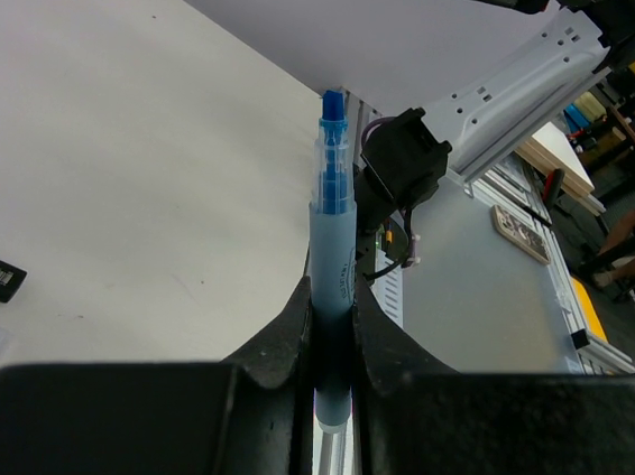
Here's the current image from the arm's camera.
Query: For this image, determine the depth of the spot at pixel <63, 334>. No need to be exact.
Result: Roughly 30 cm.
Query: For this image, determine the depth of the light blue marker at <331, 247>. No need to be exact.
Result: Roughly 11 cm.
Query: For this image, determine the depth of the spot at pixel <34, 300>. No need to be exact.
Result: Roughly 30 cm.
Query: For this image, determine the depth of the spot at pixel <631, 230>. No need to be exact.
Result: Roughly 349 cm.
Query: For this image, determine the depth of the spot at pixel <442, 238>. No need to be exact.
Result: Roughly 67 cm.
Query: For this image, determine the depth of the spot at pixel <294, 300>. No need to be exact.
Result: Roughly 12 cm.
